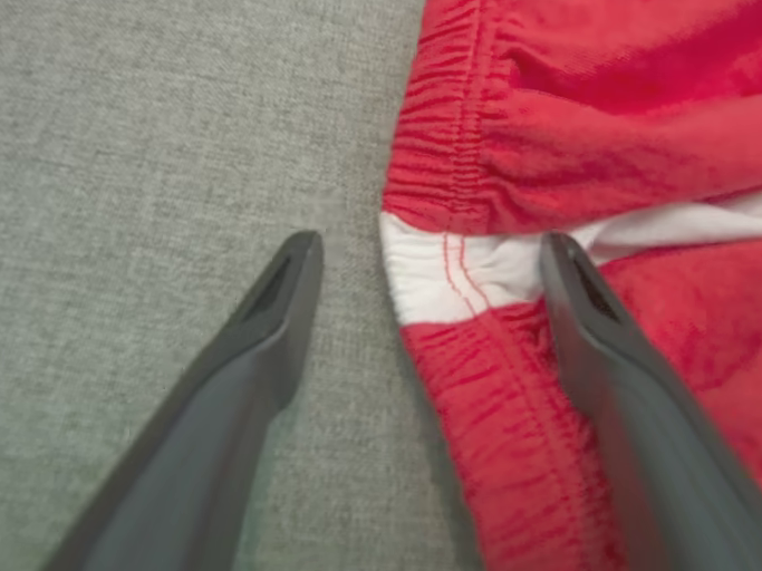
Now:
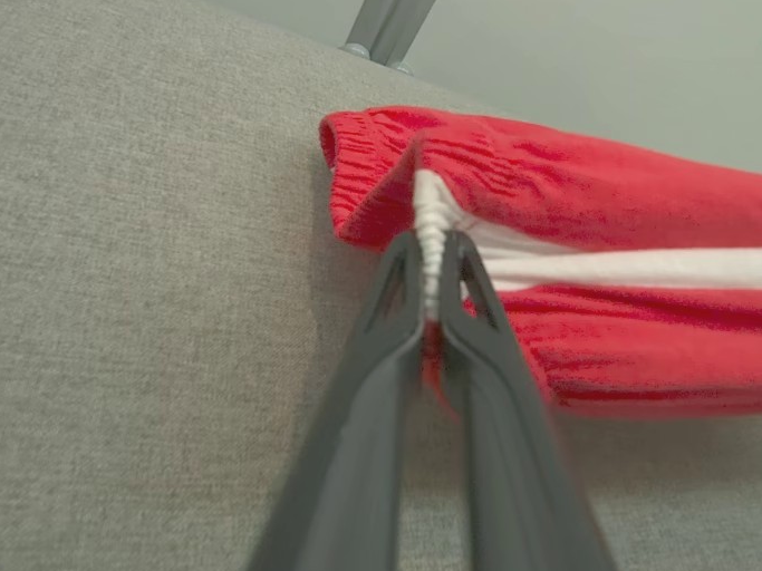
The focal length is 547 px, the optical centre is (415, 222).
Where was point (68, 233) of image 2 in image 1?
out of view
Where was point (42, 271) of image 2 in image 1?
out of view
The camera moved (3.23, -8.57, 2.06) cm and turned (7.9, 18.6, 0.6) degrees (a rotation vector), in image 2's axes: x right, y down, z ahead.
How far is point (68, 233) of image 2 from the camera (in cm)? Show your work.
Same point in image 1: out of view, so can't triangulate
Depth ≈ 15.9 cm
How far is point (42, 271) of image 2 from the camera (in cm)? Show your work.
Same point in image 1: out of view, so can't triangulate
Depth ≈ 14.8 cm
